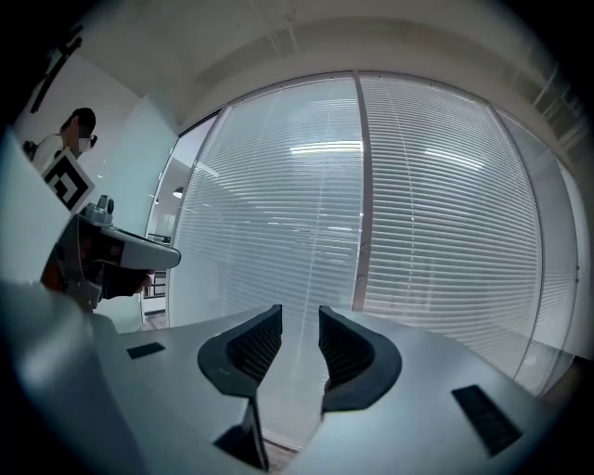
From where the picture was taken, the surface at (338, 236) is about 45 centimetres away.
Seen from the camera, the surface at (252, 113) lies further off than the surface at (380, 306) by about 39 centimetres.
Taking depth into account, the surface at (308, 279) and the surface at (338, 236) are 17 centimetres apart.
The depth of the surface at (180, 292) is 65 centimetres.
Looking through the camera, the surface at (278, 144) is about 61 centimetres away.
